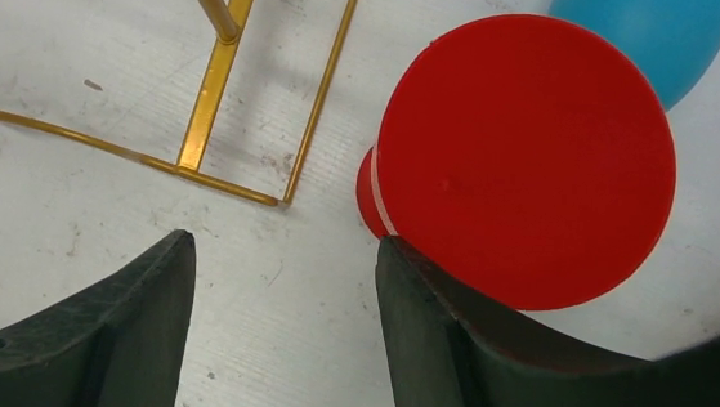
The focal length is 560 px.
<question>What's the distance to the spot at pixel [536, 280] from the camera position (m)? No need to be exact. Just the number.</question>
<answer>0.16</answer>
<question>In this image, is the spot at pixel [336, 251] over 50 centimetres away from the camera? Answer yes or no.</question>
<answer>no</answer>
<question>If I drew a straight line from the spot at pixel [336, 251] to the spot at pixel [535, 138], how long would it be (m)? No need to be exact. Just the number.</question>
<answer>0.18</answer>
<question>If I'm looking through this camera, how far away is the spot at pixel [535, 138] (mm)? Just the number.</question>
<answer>160</answer>
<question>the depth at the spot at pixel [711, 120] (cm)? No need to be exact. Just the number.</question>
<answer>33</answer>
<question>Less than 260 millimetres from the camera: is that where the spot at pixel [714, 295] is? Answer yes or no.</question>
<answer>no</answer>
